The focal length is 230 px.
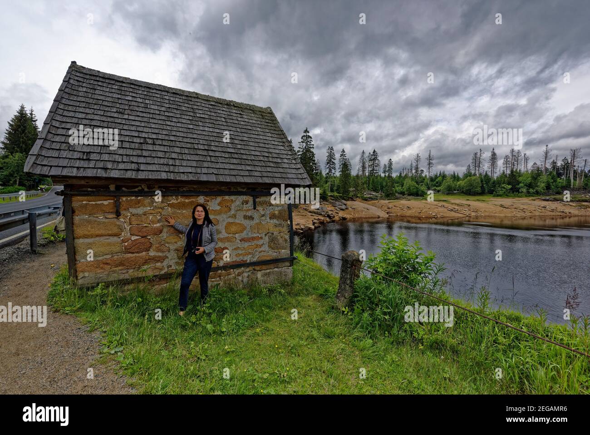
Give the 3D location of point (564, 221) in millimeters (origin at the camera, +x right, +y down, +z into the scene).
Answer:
(40733, 618, 34312)

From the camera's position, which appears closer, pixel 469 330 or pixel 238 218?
pixel 469 330

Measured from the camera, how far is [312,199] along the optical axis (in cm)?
3738

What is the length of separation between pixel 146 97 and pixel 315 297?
24.6 feet

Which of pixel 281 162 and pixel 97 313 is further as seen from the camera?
pixel 281 162

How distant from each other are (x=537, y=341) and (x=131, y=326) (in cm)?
728

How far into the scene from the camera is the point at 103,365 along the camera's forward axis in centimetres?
287

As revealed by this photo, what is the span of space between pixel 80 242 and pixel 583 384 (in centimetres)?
879

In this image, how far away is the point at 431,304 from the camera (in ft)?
17.5

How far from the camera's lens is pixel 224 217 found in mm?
5941

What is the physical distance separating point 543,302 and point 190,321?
42.0ft

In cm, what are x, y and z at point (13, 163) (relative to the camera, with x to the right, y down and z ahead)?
(-3502, -666, 2822)

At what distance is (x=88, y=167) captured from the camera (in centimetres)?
452

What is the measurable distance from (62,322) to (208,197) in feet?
11.2

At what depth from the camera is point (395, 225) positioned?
1219 inches

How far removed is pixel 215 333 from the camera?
4156 millimetres

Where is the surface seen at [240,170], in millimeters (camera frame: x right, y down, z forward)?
(-1472, -1269, 6160)

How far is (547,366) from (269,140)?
27.0ft

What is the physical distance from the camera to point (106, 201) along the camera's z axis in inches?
188

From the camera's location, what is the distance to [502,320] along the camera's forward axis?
217 inches

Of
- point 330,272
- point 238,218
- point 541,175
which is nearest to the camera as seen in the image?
point 238,218
